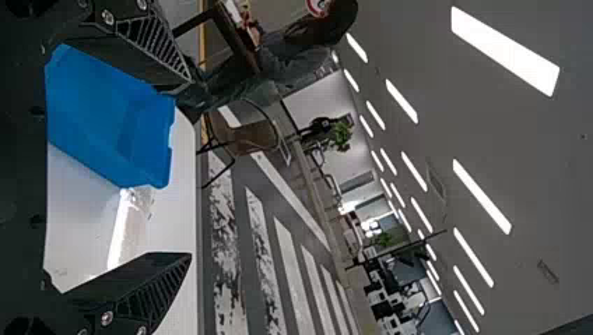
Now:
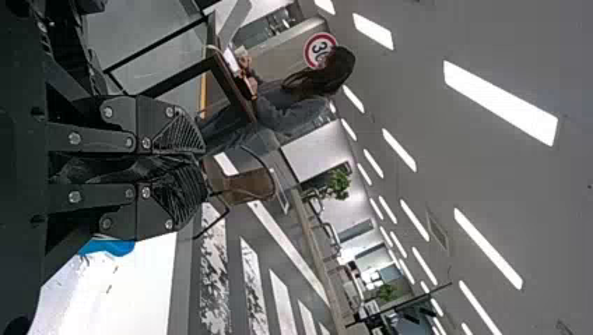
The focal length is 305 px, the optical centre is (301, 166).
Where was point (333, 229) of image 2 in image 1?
[334, 180]
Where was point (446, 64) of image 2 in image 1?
[454, 10]
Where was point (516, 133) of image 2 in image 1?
[518, 84]
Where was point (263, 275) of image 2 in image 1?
[268, 222]
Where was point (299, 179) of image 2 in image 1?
[301, 131]
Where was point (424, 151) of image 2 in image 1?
[426, 103]
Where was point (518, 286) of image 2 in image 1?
[506, 231]
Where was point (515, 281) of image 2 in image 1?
[504, 226]
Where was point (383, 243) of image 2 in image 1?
[383, 194]
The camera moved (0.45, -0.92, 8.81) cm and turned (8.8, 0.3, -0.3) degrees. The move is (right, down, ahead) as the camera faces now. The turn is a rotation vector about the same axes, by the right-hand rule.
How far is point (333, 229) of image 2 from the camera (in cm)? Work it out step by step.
Match in image 1: (334, 180)
Lens distortion: small
Corrected for the turn = (334, 180) rotated by (-8.8, -0.3, 0.3) degrees = (333, 228)
Shift in y = 228 − 229 = -1 px, too small to triangulate
Estimated depth ≈ 872.3 cm
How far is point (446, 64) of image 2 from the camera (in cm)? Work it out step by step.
Match in image 1: (454, 10)
Lens distortion: small
Corrected for the turn = (454, 10) rotated by (-8.8, -0.3, 0.3) degrees = (443, 66)
Shift in x = 443 − 446 = -3 px, too small to triangulate
Estimated depth ≈ 316.6 cm
